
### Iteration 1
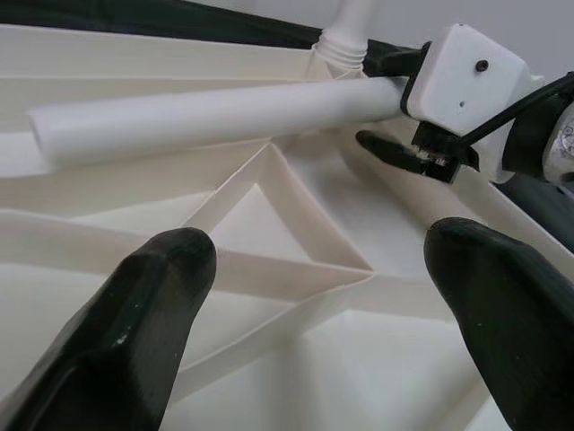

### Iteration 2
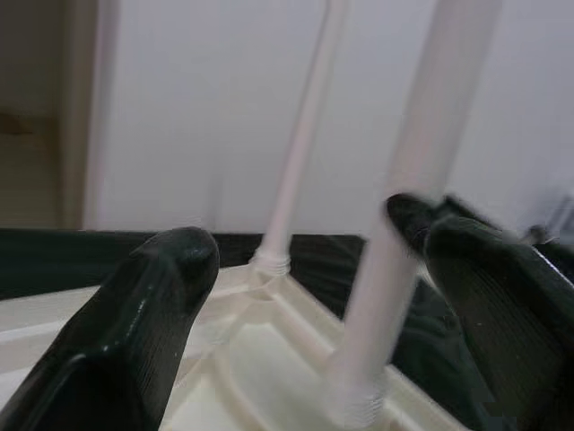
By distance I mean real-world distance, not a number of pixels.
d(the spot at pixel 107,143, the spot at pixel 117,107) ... 2.1 inches.
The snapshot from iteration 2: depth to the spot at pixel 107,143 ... 21.5 inches.
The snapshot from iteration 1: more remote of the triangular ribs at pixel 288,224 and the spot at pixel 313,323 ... The triangular ribs at pixel 288,224.
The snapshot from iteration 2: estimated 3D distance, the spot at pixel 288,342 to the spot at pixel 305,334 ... 0.8 inches.
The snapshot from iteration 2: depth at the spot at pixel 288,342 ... 16.4 inches.
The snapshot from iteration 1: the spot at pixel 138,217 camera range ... 8.6 inches.
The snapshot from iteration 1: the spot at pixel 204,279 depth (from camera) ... 3.7 inches.
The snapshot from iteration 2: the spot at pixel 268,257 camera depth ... 19.0 inches.
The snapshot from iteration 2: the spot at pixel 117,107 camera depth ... 20.9 inches.
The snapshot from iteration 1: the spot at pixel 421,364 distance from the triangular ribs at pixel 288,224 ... 4.6 inches.
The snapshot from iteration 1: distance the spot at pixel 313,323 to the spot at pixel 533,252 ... 5.6 inches.
